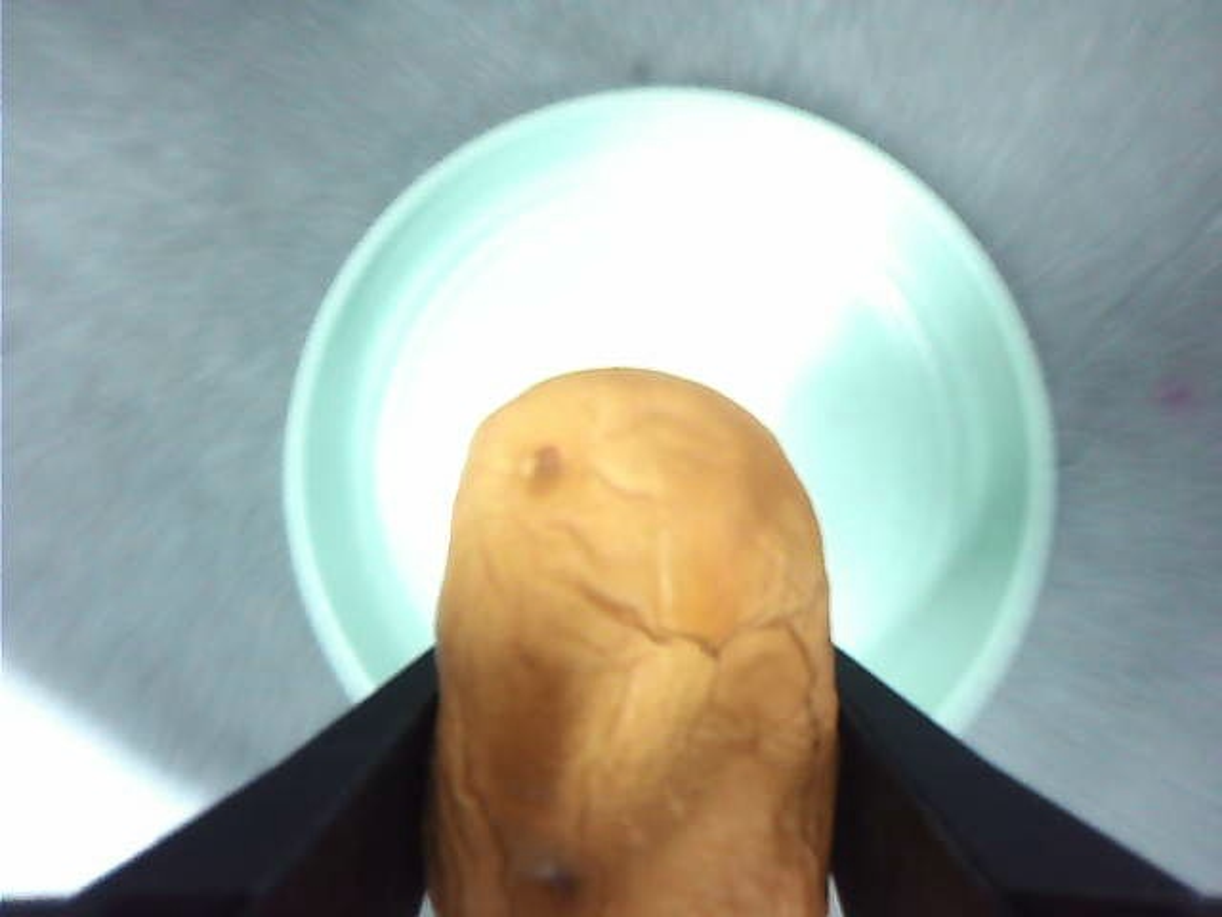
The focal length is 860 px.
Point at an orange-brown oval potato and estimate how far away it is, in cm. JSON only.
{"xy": [638, 715], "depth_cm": 8.4}
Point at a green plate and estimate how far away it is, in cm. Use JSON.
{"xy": [718, 239], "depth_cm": 24.9}
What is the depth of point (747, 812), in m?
0.085
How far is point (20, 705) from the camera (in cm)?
25.8
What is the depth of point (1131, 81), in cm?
25.6
